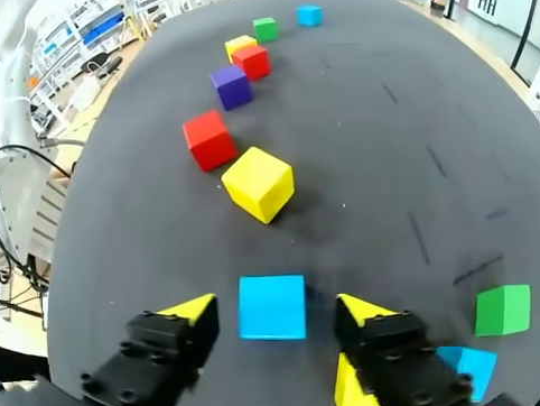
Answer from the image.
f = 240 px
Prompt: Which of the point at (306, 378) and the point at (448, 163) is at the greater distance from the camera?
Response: point at (448, 163)

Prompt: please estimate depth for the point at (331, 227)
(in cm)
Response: 14

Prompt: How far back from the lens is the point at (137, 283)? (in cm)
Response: 15

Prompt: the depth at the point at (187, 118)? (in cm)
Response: 22

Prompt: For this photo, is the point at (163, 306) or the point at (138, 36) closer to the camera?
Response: point at (163, 306)

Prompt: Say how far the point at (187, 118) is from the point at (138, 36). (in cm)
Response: 410

